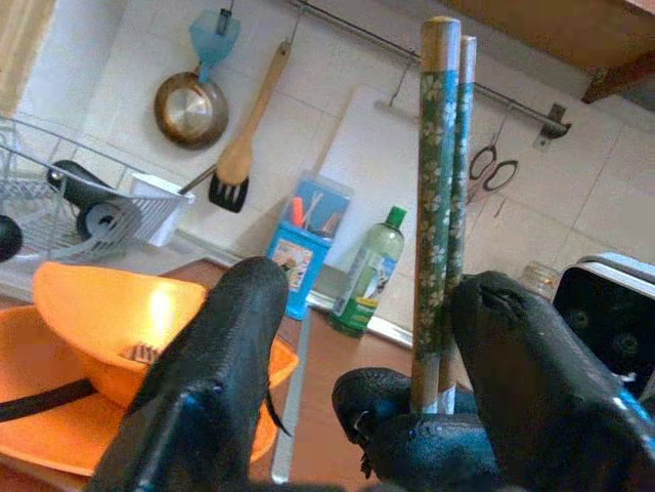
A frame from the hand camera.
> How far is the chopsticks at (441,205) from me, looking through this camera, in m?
It's 0.101 metres away.
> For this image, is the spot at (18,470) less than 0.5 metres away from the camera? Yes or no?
yes
